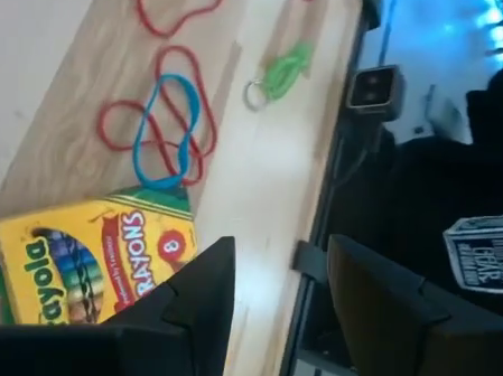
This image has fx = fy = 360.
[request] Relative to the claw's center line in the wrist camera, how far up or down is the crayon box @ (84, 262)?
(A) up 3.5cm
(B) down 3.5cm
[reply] B
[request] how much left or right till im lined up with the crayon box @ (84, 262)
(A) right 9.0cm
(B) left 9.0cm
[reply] B
